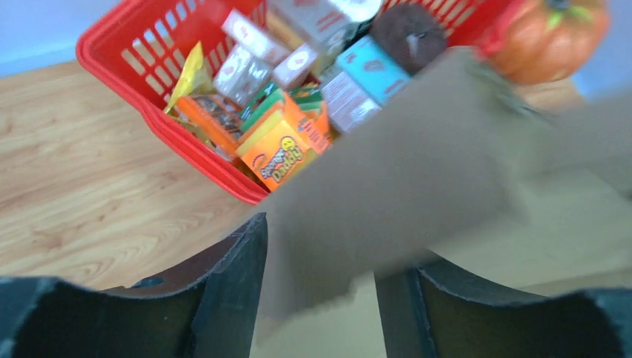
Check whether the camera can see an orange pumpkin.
yes
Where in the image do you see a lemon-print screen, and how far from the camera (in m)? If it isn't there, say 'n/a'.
n/a
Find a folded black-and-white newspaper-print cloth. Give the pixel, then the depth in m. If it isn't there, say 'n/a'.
n/a
